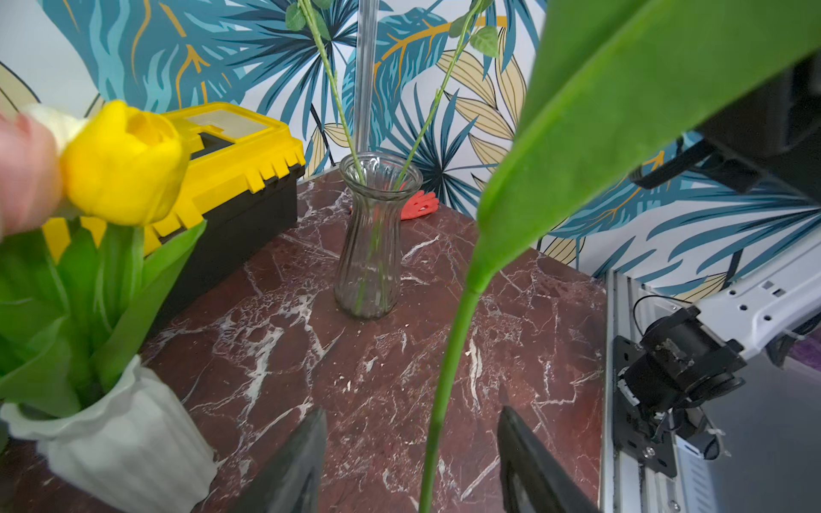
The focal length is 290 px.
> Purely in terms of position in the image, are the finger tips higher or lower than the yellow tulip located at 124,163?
lower
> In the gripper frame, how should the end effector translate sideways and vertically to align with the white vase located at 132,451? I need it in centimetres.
left: 17 cm, then down: 10 cm
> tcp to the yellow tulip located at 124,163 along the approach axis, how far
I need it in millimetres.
~48 mm
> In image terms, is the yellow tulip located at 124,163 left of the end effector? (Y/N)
Y
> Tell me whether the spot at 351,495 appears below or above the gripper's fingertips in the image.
below
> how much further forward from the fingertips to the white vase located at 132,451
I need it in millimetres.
~46 mm
